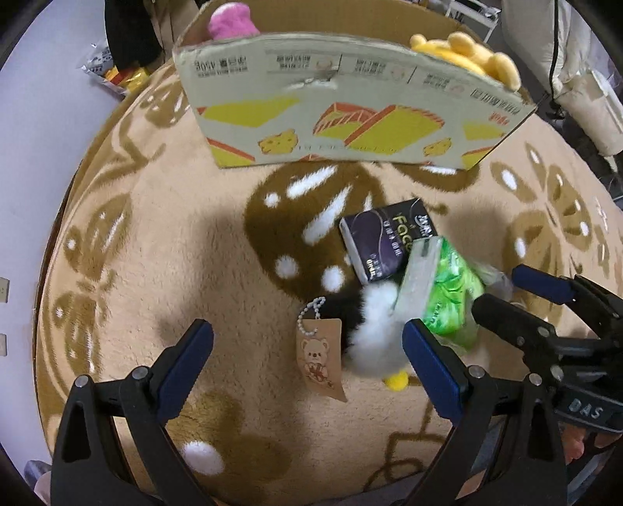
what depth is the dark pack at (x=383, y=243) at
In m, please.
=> 0.149 m
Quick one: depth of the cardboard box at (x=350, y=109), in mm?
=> 125 mm
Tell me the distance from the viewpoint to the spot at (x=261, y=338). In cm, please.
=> 15.0 cm
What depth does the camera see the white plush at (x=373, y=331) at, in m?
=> 0.121 m
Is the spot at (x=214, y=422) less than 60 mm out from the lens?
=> No
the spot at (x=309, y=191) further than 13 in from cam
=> No
